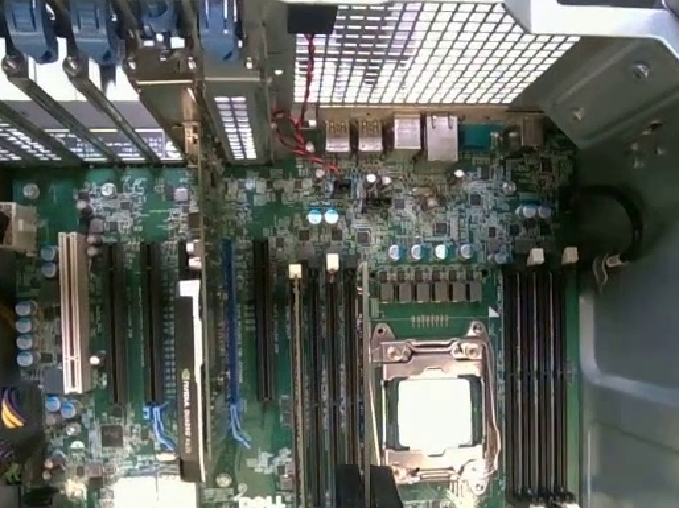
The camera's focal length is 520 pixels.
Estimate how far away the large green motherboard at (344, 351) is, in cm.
29.8
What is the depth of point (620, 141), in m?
0.24
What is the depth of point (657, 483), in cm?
24.8
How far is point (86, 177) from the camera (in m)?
0.29
